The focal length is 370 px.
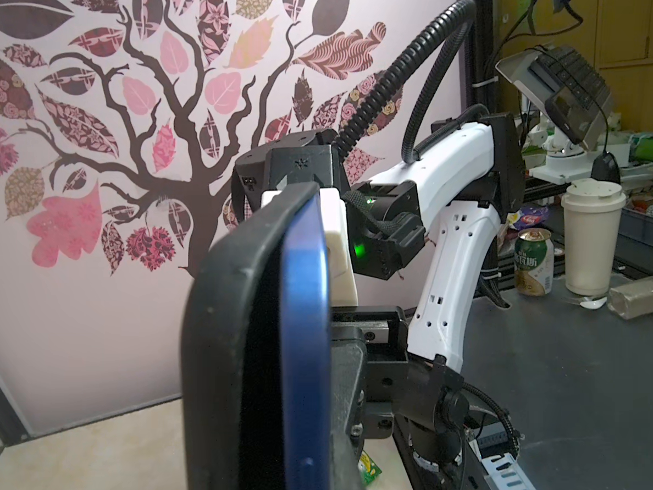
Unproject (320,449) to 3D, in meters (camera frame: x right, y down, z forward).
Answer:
(-0.001, 0.029, 0.056)

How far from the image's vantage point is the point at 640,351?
0.58m

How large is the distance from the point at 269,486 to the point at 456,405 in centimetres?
39.6

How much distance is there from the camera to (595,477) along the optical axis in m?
0.43

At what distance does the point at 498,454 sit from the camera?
0.48 metres

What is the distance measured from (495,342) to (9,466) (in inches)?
34.78

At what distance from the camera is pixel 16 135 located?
57.2cm

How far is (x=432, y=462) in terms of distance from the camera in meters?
0.46

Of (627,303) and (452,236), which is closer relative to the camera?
(452,236)

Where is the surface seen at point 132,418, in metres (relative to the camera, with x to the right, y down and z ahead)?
(-0.365, 0.303, 0.664)

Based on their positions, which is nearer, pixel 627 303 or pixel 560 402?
pixel 560 402

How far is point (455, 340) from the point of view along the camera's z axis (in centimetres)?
42.8

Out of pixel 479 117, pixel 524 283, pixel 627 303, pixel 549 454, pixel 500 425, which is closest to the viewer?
pixel 479 117

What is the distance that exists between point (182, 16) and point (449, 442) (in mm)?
677

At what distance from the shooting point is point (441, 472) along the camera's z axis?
18.06 inches

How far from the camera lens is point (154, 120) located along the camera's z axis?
0.60m

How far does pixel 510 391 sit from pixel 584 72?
613mm

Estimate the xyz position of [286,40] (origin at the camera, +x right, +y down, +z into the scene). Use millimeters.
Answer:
(-68, -308, 599)

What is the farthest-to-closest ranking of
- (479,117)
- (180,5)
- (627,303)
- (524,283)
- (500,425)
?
1. (524,283)
2. (627,303)
3. (180,5)
4. (500,425)
5. (479,117)

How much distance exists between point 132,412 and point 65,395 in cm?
17.3

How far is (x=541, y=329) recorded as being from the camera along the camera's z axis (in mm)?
659

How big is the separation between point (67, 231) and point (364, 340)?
66.0 centimetres

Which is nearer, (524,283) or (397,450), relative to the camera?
(397,450)
